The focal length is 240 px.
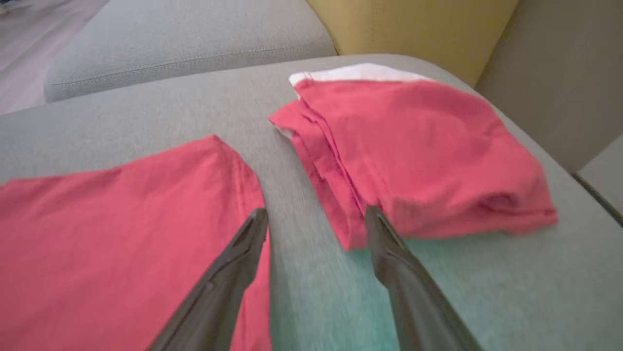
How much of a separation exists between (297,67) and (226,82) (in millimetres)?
91

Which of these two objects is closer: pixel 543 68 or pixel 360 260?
pixel 360 260

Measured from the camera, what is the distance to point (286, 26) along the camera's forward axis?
1.449ft

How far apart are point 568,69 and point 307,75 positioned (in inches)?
19.13

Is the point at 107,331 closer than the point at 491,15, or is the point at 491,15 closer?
the point at 107,331

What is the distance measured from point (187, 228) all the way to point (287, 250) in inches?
2.47

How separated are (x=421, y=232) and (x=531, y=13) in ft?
1.798

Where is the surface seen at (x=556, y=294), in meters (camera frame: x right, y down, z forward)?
(0.144, 0.059, 0.134)

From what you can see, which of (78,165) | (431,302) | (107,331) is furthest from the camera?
(78,165)

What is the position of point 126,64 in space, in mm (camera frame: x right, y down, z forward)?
(-311, -220, 390)

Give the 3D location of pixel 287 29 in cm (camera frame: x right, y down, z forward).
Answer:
(-4.5, -30.6, 43.7)

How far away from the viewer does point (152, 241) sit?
142 mm

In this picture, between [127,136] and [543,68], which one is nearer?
[127,136]

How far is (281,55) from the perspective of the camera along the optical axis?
423 millimetres

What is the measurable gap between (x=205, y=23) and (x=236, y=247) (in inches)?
20.12

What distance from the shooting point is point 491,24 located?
417 millimetres

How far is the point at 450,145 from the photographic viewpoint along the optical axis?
151 mm

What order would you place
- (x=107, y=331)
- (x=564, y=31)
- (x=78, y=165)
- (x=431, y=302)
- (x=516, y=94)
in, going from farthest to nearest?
(x=516, y=94) > (x=564, y=31) > (x=78, y=165) > (x=107, y=331) > (x=431, y=302)

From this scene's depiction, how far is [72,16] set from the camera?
1700mm

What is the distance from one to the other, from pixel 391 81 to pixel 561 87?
43.2cm

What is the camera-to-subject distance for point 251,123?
21.2cm

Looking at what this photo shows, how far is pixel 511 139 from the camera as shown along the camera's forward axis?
170 mm

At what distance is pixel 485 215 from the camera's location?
134 millimetres
